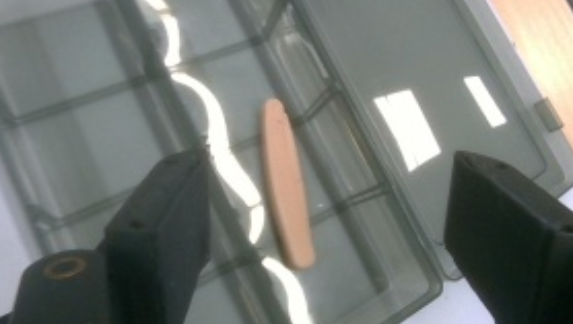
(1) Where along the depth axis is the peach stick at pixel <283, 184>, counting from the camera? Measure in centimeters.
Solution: 20.9
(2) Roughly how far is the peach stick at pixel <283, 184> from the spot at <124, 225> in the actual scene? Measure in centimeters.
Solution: 14.2
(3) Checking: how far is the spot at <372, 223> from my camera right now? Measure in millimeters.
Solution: 221
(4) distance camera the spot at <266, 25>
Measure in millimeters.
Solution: 233
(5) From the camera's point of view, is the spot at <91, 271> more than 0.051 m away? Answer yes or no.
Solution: yes
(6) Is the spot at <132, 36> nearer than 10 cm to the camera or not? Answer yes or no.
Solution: no
